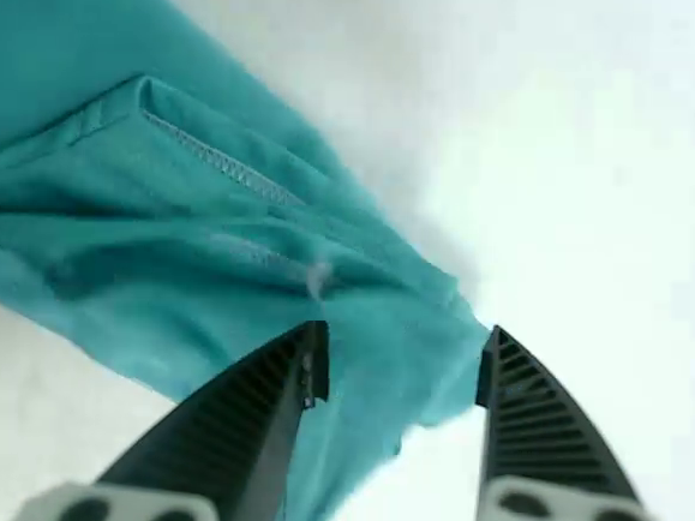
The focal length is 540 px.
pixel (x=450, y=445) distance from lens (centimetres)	20
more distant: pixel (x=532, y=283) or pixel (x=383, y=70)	pixel (x=532, y=283)
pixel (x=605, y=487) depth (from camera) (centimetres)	8
